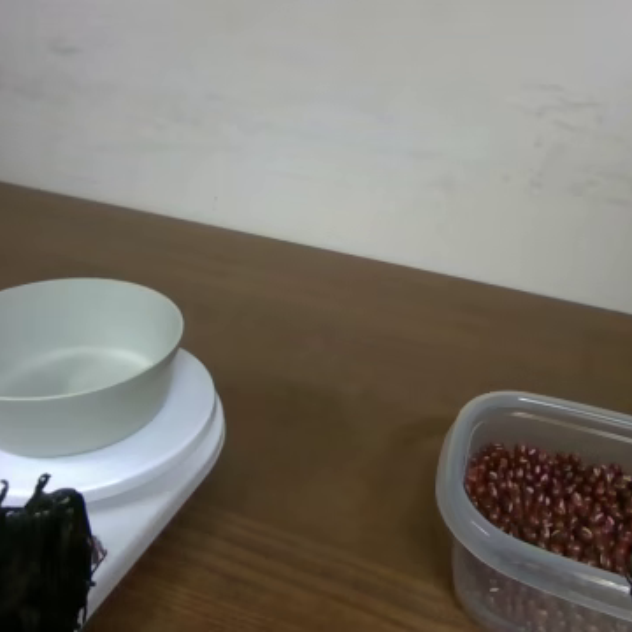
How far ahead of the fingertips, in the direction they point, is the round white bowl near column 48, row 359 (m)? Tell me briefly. Something like 0.225 metres.
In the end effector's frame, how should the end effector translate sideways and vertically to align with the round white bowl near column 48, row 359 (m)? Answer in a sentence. Move 0.196 metres left and 0.094 metres down.
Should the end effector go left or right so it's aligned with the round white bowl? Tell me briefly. From what I can see, left.
